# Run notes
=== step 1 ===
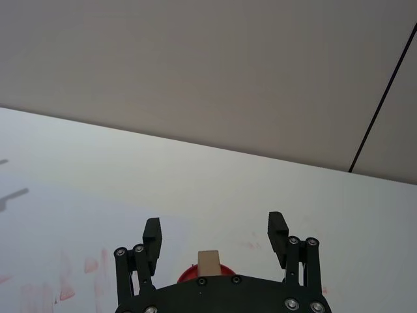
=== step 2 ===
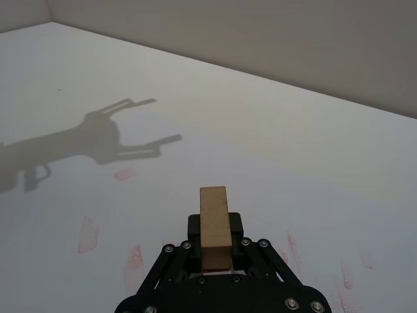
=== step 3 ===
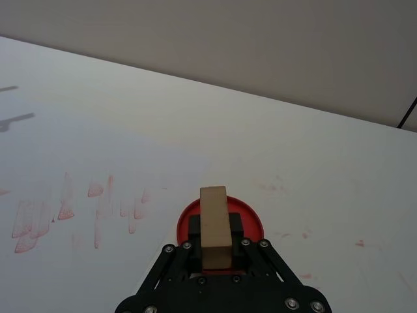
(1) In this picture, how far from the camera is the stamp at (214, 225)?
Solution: Roughly 6.0 inches.
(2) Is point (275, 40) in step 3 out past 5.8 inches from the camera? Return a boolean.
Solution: True
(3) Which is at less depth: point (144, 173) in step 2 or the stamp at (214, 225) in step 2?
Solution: The stamp at (214, 225) in step 2 is closest.
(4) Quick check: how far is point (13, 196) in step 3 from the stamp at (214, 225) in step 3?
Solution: About 7.3 inches, straight-line.
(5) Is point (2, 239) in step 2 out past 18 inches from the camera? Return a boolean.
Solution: False
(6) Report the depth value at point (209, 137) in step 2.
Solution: Point (209, 137) in step 2 sits about 10.8 inches away.
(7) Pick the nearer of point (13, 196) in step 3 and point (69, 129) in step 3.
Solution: Point (13, 196) in step 3, by the look of it.
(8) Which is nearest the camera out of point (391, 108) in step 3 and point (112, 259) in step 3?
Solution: Point (112, 259) in step 3, it seems.
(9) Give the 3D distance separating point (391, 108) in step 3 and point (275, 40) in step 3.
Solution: Estimated: 7.1 inches.
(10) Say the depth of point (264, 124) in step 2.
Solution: Estimated at 11.4 inches.
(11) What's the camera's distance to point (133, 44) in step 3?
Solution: It's about 16.3 inches away.
